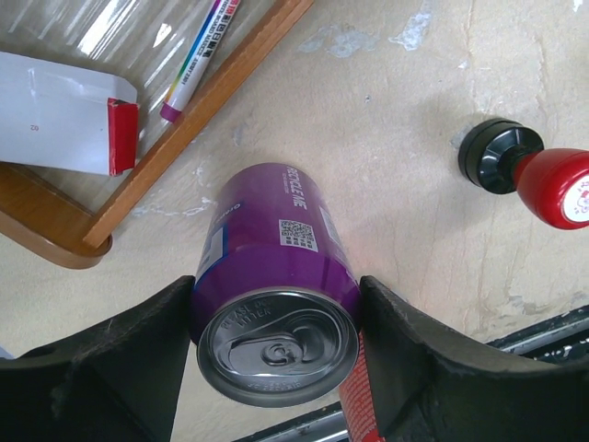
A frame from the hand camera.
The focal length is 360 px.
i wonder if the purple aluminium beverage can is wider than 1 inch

yep

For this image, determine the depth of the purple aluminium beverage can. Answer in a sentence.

It's about 4.4 inches away.

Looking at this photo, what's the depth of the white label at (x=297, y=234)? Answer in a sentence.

I'd say 5.2 inches.

